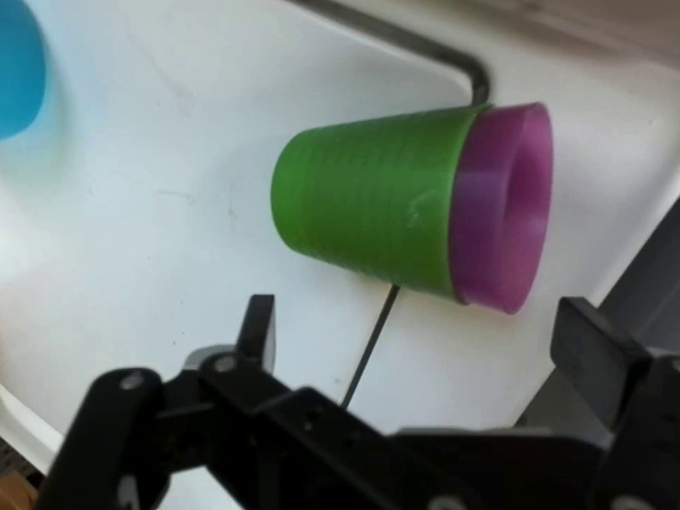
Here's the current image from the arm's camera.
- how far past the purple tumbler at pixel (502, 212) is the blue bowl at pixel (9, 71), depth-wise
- 0.141 m.
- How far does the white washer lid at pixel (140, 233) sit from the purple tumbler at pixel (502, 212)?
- 0.250 m.
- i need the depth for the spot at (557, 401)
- 0.257 m.
